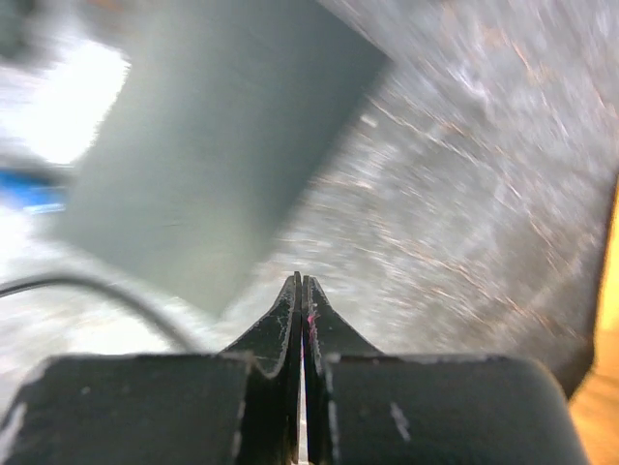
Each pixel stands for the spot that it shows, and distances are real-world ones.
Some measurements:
distance from pixel 604,275 to pixel 163,58 is roughly 28.7 cm
Along the camera's viewing axis, pixel 604,275 is 23.7 cm out.
In this image, the depth of pixel 163,58 is roughly 18.2 cm.
The estimated distance from pixel 199,146 to pixel 446,249 is 15.6 cm.
Seen from the camera, of pixel 446,249 and pixel 199,146 the further one is pixel 446,249.
As far as I can tell, pixel 561,251 is 23.8 cm from the camera.
As far as I can tell, pixel 45,41 is 17.6 cm from the camera.
The camera is separated from pixel 358,200 by 21.6 cm.
